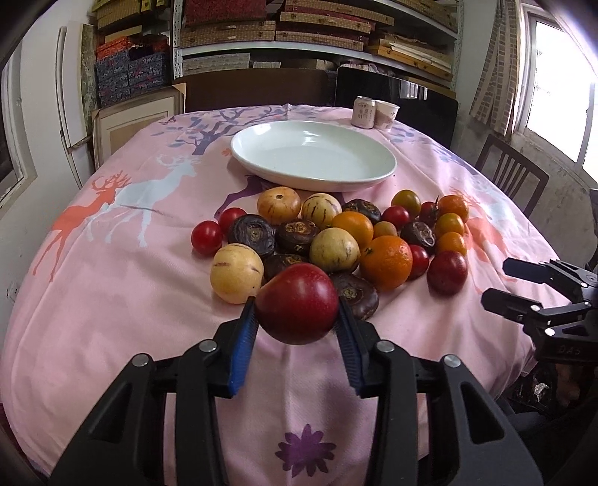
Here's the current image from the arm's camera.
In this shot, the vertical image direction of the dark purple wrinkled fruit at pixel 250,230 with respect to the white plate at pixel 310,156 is down.
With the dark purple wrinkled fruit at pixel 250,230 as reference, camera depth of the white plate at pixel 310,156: farther.
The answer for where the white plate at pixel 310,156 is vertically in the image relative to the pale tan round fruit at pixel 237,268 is up.
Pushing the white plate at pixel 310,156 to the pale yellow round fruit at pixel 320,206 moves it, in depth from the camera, closer
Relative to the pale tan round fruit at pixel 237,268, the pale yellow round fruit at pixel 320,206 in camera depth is farther.
